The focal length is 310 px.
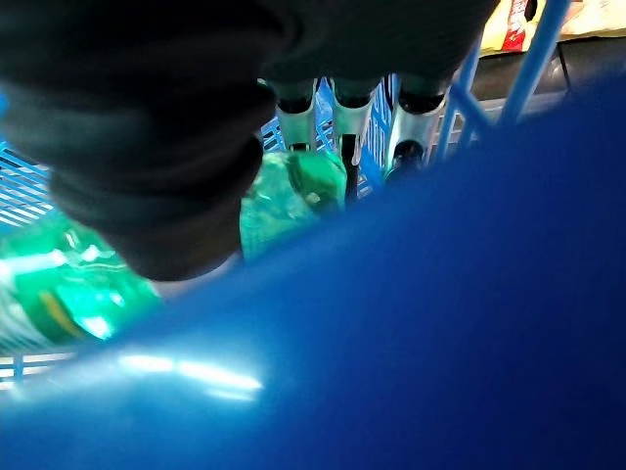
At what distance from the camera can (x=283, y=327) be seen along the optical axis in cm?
8.1

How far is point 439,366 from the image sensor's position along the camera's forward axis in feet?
0.197

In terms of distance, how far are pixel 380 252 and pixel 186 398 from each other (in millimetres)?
64

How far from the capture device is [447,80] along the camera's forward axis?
0.096 m

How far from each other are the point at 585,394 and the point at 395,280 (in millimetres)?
38

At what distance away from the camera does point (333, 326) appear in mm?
75

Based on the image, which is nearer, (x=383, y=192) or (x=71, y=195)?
(x=71, y=195)

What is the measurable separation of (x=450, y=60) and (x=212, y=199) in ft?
0.211

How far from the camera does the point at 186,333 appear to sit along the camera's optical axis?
0.090m

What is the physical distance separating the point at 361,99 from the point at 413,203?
8.6 centimetres

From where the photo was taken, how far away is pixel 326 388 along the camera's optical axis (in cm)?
6.6

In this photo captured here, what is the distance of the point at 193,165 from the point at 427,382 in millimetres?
64

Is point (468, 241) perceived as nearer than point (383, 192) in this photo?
Yes

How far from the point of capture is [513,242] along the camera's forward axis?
0.234 feet

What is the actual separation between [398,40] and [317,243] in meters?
0.050

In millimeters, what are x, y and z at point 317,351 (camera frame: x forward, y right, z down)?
(72, 4, 24)

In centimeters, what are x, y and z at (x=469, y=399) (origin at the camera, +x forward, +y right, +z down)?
(5.5, 3.1, 2.7)

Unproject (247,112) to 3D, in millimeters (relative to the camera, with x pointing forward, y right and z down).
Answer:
(62, -10, -28)

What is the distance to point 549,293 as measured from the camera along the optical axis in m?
0.061

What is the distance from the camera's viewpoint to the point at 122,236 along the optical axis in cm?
7.6

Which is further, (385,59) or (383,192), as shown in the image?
(383,192)
